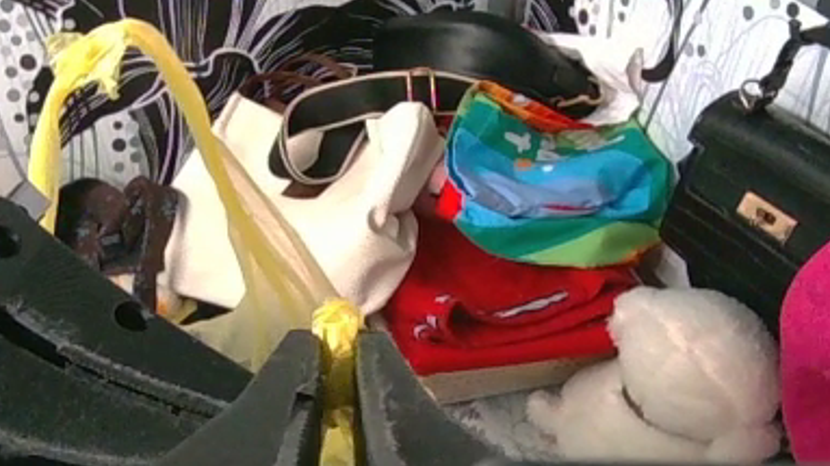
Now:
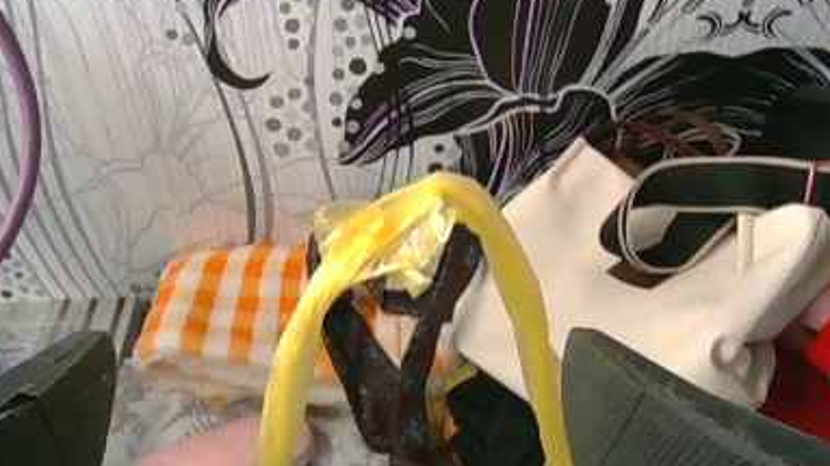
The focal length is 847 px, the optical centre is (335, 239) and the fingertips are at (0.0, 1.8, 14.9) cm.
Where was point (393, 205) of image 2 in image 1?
[92, 38]
